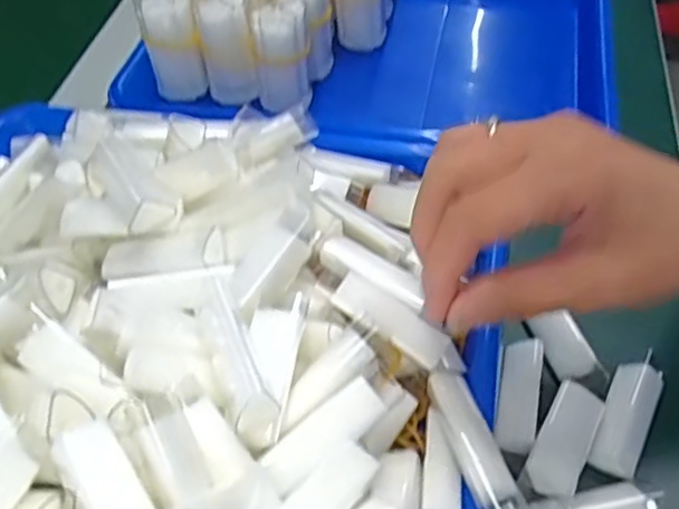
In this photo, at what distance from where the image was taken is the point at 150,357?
274mm

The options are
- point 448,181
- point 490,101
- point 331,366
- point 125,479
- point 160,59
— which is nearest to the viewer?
point 125,479

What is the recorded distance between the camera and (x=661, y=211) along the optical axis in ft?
0.773

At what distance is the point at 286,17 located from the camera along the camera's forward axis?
438 mm

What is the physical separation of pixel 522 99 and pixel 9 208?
0.464m

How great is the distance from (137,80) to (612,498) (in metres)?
0.393

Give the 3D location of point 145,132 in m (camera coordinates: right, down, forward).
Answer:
(-0.104, -0.066, 0.378)

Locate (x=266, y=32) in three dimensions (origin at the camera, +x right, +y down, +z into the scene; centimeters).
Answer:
(-4.6, -14.0, 44.0)

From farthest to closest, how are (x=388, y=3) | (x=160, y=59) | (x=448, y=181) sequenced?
(x=388, y=3) > (x=160, y=59) > (x=448, y=181)

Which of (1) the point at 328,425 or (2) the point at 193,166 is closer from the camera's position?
(1) the point at 328,425

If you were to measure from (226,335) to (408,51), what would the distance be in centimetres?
42.2

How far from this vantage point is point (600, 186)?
227mm

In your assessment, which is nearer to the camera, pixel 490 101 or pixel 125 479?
pixel 125 479

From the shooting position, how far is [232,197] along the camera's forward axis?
34.1cm

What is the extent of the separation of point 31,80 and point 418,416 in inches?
72.42

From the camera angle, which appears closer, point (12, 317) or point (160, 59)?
point (12, 317)

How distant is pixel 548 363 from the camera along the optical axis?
13.69 inches

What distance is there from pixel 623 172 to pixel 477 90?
1.480 ft

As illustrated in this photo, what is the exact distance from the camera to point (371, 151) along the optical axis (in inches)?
16.50

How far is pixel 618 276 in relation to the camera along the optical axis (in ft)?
0.777

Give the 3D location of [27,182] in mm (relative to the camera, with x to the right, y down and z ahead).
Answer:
(-169, -39, 384)

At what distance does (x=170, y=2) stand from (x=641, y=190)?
339 millimetres

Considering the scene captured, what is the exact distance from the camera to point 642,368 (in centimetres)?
33.3
